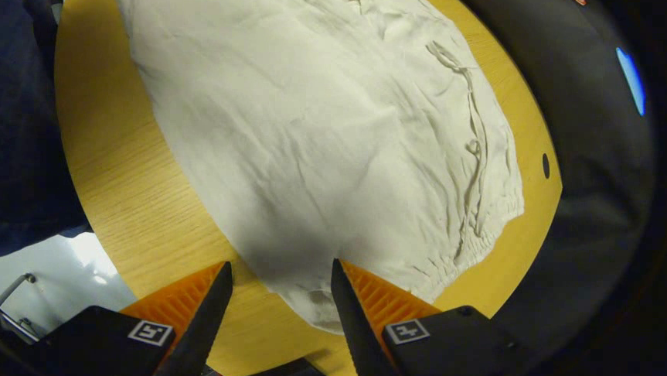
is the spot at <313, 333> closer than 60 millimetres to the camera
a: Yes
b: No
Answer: b
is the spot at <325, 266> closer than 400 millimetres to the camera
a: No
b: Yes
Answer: b
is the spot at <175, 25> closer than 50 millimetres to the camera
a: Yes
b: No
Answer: b
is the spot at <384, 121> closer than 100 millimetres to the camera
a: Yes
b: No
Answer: b
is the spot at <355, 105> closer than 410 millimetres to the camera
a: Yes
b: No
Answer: a
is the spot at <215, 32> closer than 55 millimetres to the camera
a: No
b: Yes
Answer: a
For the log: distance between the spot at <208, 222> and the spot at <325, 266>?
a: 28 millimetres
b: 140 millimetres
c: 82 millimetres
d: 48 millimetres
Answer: c
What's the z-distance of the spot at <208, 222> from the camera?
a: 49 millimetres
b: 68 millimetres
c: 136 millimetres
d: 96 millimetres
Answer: c
